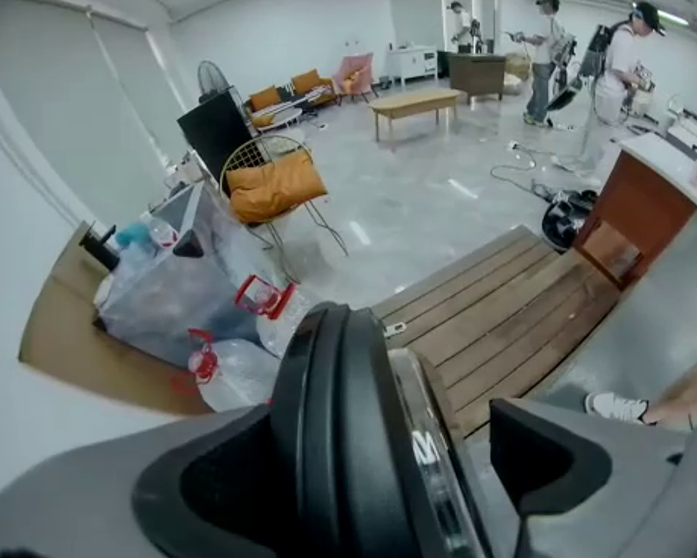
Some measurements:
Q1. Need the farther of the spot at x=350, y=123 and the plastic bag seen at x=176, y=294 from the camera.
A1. Of the spot at x=350, y=123 and the plastic bag seen at x=176, y=294, the camera is farther from the spot at x=350, y=123.

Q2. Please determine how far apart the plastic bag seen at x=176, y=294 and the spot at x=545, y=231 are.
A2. The real-world distance between the plastic bag seen at x=176, y=294 and the spot at x=545, y=231 is approximately 71.4 inches.

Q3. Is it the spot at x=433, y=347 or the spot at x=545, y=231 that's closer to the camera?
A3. The nearer to the camera, of the spot at x=433, y=347 and the spot at x=545, y=231, is the spot at x=433, y=347.

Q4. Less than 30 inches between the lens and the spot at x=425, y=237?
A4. No.

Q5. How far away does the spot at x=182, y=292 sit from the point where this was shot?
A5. The spot at x=182, y=292 is at a depth of 26.3 inches.

